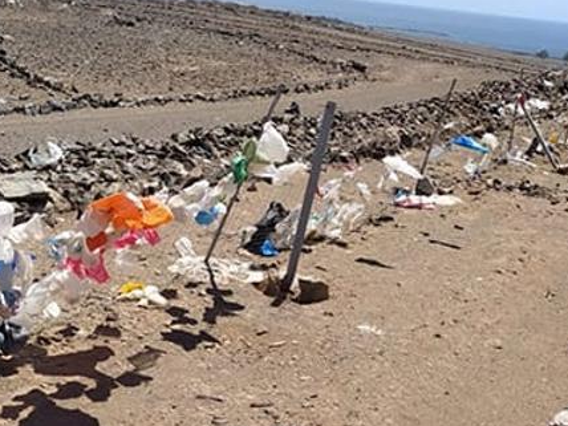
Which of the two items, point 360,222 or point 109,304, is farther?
point 360,222

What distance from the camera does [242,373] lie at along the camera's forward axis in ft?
19.2

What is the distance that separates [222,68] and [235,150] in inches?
515

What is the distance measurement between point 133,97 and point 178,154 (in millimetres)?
6680

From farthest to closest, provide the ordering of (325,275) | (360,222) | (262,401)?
(360,222)
(325,275)
(262,401)

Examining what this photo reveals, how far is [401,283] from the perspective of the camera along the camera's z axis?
8.17 m

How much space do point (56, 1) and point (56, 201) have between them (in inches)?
1417

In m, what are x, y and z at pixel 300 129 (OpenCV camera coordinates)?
(0.28, -1.44, 15.53)

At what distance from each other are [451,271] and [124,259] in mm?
3385

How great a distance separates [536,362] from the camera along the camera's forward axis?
6.73 meters

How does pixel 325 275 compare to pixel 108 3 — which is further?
pixel 108 3

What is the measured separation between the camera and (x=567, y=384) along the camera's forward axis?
6376 mm

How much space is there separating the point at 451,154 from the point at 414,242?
630 cm

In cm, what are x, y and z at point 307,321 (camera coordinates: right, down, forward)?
(18, 83, 688)

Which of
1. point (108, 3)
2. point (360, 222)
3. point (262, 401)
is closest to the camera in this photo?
point (262, 401)

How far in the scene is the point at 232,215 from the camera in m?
10.1

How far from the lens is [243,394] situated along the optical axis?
218 inches

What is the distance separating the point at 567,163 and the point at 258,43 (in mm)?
20501

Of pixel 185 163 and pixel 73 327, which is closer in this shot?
pixel 73 327

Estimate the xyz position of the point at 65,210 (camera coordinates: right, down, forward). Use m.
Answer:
(-2.35, -0.03, 9.55)

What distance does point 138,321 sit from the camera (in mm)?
6427

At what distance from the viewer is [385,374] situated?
240 inches

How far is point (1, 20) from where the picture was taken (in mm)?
30442
